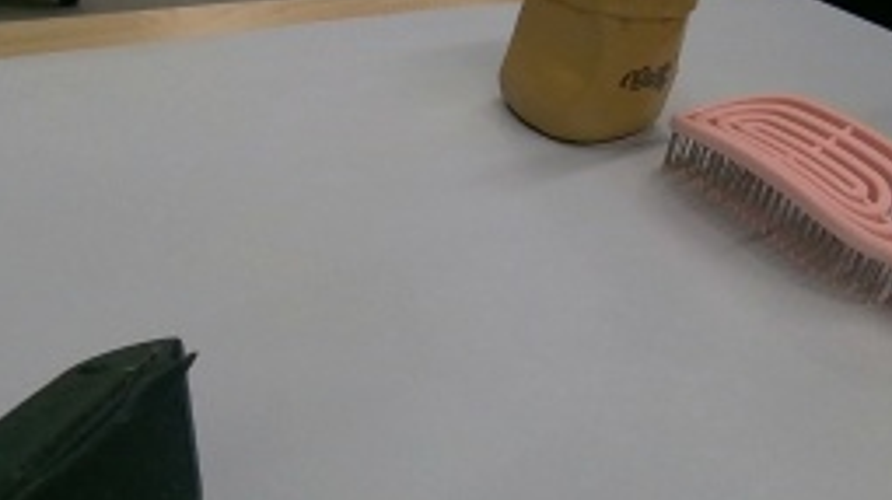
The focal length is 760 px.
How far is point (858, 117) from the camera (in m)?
0.442
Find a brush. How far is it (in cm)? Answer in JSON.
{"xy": [820, 183], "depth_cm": 29.1}
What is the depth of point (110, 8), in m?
1.954
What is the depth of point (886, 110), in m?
0.460
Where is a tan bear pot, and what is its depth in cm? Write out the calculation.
Position in the image: (589, 71)
Opposite edges: (519, 12), (676, 61)
Apparent size = √((676 − 519)² + (61 − 12)²) = 164 px
Actual size ≈ 7.5 cm
Depth = focal length × actual size ÷ apparent size = 760 × 7.5 ÷ 164 = 34.8 cm
